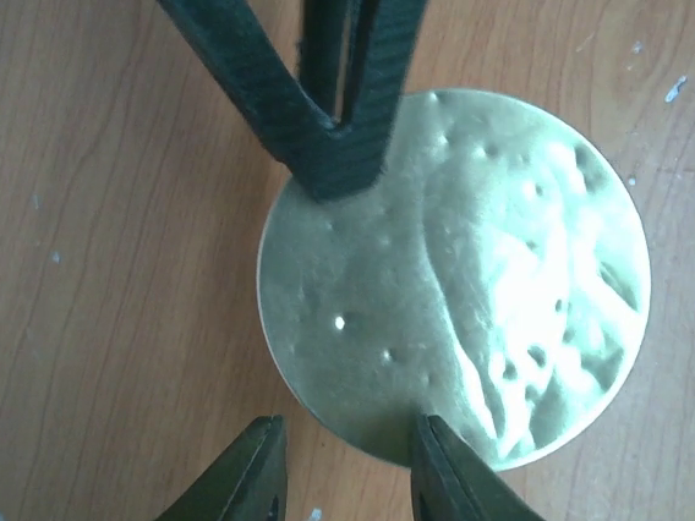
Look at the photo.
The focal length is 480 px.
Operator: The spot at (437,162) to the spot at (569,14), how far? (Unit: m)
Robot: approx 0.114 m
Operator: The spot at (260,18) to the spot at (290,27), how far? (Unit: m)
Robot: approx 0.013 m
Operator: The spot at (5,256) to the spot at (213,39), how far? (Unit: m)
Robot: approx 0.165 m
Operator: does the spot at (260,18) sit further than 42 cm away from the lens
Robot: No.
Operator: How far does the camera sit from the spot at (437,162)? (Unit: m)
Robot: 0.102 m.
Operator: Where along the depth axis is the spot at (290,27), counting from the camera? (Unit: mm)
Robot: The depth is 183 mm.
